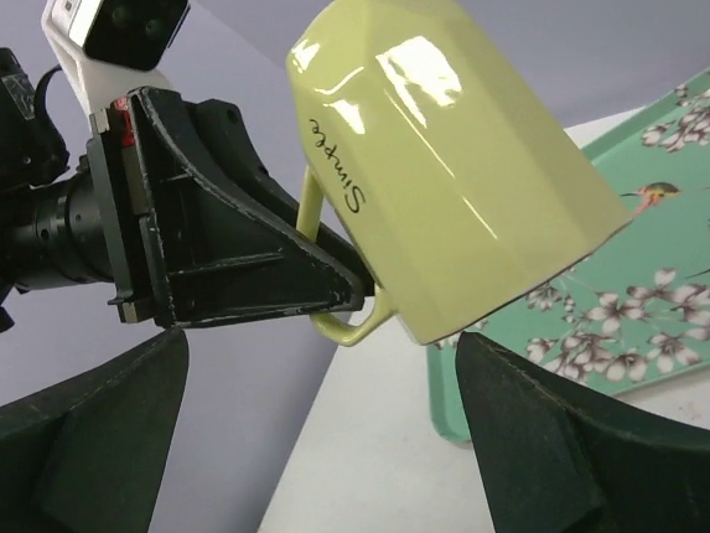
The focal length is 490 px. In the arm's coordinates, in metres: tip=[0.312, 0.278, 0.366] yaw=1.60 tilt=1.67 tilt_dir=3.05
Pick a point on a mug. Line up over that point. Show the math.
Mug: at (459, 172)
Where the gripper would land: right of the picture
Error right in the picture ≈ 0.060 m (measured in the arm's xy plane; from this camera angle, the point appears left of the landing spot)
Error up in the picture ≈ 0.019 m
Picture right, in the arm's axes = (cos(yaw), sin(yaw)) = (cos(1.60), sin(1.60)) = (-0.029, 1.000)
Picture up, in the arm's axes = (-sin(yaw), cos(yaw)) = (-1.000, -0.029)
Move = error right * picture right + error up * picture up = 0.060 * (-0.029, 1.000) + 0.019 * (-1.000, -0.029) = (-0.021, 0.059) m
Target = tip + move = (0.312, 0.278) + (-0.021, 0.059) = (0.291, 0.337) m
Distance to move = sqrt((-0.021)^2 + 0.059^2) = 0.063 m
Already lined up (within 0.02 m)? 0.063 >= 0.02, so no
